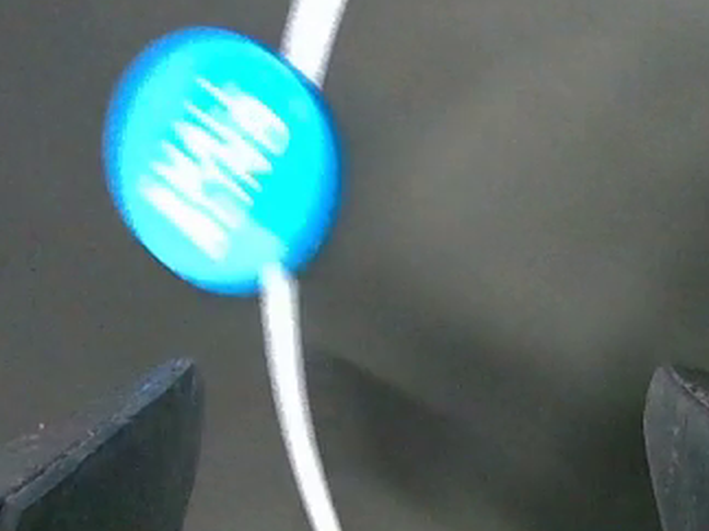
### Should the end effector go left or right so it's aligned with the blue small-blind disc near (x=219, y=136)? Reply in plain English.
In this image, the blue small-blind disc near (x=219, y=136) sits on the gripper's left.

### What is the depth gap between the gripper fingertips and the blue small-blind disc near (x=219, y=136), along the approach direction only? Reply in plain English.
Moving straight along its axis, the tool tip reaches the level of the blue small-blind disc near (x=219, y=136) after 51 mm.

